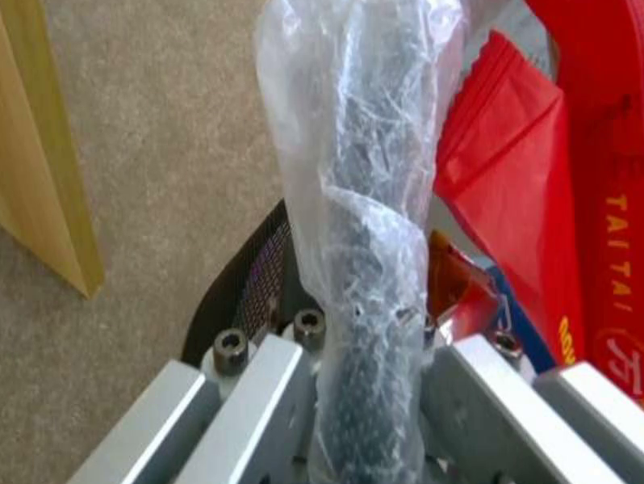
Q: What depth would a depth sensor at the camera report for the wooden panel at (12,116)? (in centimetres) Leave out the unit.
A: 25.6
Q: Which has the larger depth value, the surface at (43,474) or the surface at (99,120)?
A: surface at (99,120)
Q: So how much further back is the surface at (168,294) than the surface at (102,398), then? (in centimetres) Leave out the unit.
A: 6.4
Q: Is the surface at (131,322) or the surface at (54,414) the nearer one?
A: surface at (54,414)
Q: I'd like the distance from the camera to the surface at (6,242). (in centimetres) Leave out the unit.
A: 41.5
